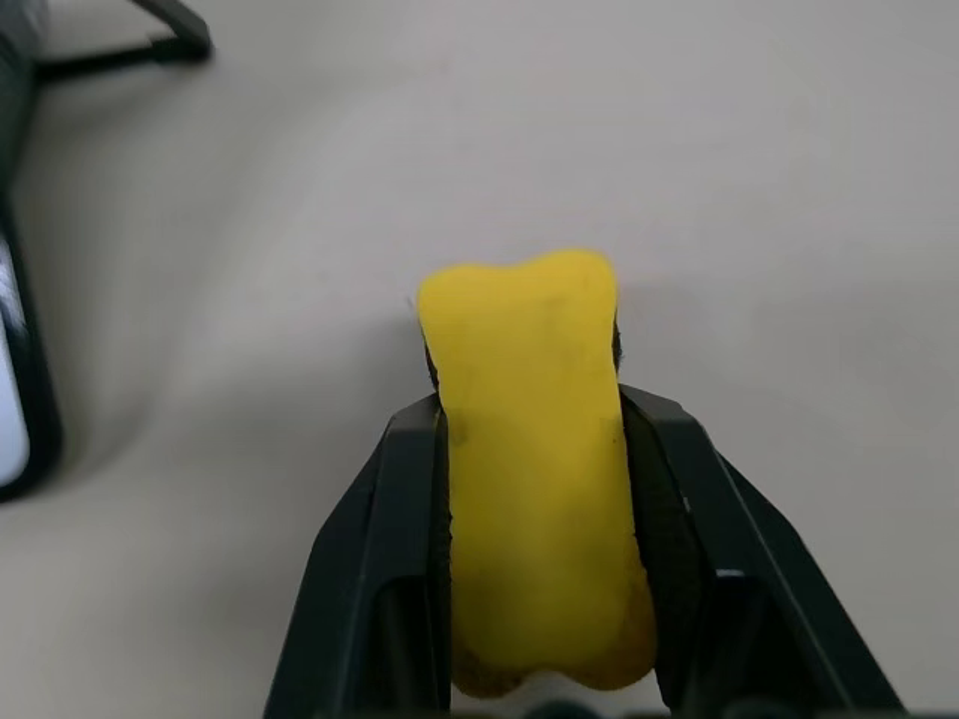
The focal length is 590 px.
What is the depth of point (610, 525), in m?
0.082
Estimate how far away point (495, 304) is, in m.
0.099
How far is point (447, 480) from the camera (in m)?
0.080
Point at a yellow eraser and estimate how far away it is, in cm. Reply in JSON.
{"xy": [532, 451], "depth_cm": 8.6}
